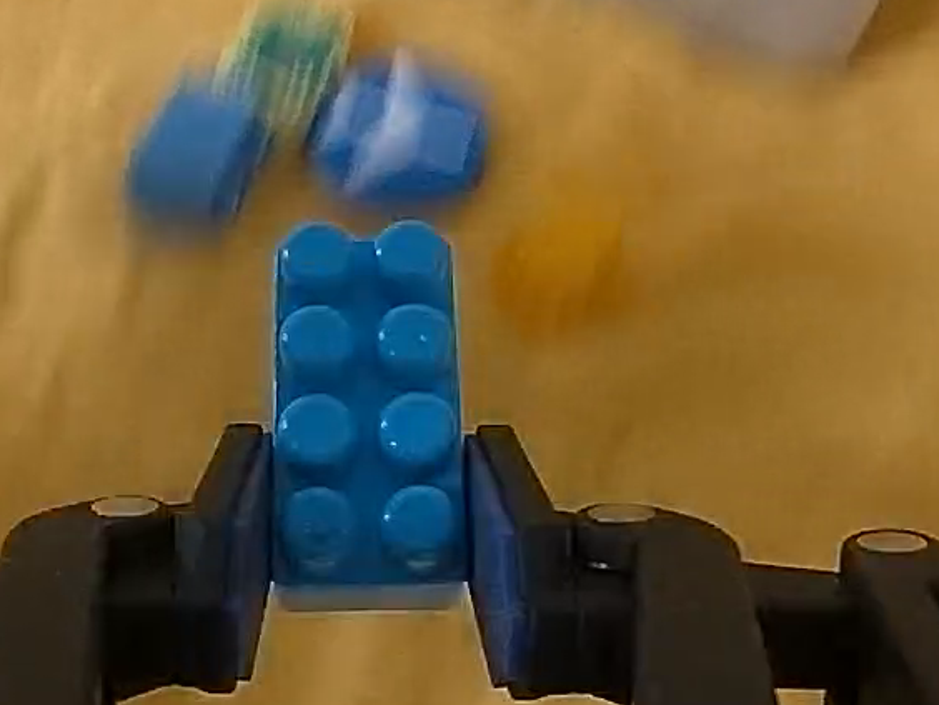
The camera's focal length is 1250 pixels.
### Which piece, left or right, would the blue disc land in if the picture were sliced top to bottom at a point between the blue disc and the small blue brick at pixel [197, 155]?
Right.

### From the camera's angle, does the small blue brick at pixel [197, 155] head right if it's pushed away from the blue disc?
No.

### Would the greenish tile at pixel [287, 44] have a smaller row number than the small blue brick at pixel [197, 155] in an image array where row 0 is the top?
Yes.

